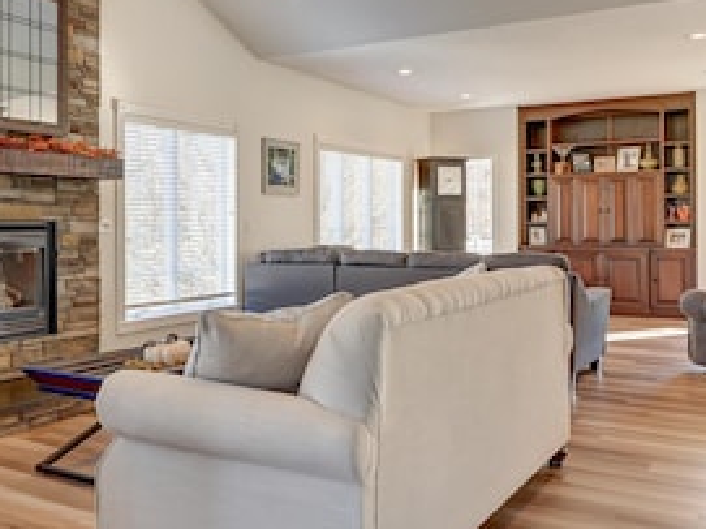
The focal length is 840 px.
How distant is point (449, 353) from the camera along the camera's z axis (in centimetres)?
257

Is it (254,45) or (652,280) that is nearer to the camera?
(254,45)

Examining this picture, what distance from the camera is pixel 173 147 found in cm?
671

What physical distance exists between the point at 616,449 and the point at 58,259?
3.65 m

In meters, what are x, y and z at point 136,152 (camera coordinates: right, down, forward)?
(-1.67, -0.86, 6.33)

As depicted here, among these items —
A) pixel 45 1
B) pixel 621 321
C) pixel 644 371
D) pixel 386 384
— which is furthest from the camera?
pixel 621 321

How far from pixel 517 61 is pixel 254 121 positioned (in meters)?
2.47

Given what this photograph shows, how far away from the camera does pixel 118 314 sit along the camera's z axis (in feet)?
20.2

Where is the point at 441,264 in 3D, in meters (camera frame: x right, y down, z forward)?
(0.60, -0.01, 5.93)

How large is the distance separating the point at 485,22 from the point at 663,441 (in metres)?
3.46

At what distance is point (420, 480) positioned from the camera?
7.99 feet

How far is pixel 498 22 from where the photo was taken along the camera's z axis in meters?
6.47

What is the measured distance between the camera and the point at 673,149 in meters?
9.90

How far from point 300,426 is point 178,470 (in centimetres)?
49

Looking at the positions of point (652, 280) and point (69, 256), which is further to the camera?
point (652, 280)

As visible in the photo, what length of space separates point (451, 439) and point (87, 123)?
4.13 meters

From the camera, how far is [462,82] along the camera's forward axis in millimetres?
8849

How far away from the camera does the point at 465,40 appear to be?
701 cm

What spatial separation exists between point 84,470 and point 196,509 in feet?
5.33

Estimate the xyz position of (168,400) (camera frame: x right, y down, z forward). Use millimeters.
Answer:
(-530, 384, 2379)

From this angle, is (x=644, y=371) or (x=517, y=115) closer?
(x=644, y=371)

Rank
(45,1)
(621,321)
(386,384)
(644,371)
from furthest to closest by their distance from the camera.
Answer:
1. (621,321)
2. (644,371)
3. (45,1)
4. (386,384)

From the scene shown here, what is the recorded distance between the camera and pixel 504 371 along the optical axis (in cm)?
306
